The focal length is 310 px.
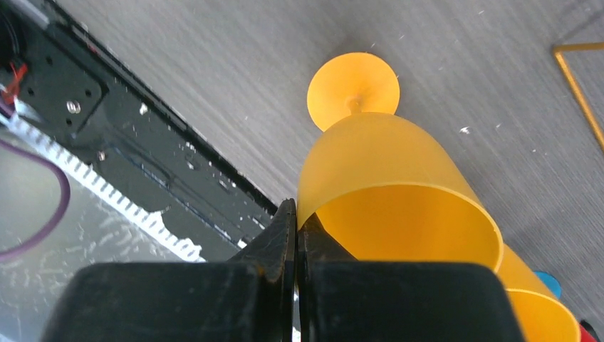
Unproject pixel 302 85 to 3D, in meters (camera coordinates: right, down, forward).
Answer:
(-0.001, -0.077, 0.275)

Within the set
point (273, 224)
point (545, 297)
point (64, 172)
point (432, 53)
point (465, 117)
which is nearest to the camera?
point (273, 224)

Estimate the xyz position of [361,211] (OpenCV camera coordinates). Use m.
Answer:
(0.030, 0.020, 0.159)

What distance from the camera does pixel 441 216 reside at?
5.54 inches

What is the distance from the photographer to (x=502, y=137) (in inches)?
11.09

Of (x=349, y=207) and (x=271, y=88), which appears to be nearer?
(x=349, y=207)

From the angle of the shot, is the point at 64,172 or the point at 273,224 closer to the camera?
the point at 273,224

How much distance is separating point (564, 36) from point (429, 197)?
0.700 ft

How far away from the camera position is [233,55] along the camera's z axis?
0.881ft

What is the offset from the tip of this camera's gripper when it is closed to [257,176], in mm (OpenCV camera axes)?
(-44, -12, 168)

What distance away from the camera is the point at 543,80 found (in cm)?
25.8

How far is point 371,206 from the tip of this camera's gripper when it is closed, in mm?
39

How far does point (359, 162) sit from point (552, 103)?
0.26 meters

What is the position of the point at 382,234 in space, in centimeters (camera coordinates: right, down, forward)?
(3.9, 3.1, 15.3)

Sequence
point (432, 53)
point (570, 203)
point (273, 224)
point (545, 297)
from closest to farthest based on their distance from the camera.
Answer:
point (273, 224)
point (545, 297)
point (432, 53)
point (570, 203)

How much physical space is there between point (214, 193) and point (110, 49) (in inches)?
6.46

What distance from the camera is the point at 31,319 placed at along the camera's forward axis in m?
0.44

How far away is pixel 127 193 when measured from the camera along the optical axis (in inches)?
13.17

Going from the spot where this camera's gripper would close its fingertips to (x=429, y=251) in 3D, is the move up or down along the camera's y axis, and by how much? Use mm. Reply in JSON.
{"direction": "down", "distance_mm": 20}

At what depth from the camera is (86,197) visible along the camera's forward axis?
34.1 centimetres

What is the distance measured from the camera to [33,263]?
39.0 centimetres

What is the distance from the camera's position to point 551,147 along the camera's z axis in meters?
0.28

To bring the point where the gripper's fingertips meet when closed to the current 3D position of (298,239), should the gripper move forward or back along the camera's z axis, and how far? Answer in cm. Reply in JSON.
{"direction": "back", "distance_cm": 5.3}

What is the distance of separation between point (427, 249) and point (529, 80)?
211mm

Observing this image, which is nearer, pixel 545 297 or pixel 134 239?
pixel 545 297

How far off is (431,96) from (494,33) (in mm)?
66

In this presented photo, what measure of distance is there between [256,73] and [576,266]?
1.305 feet
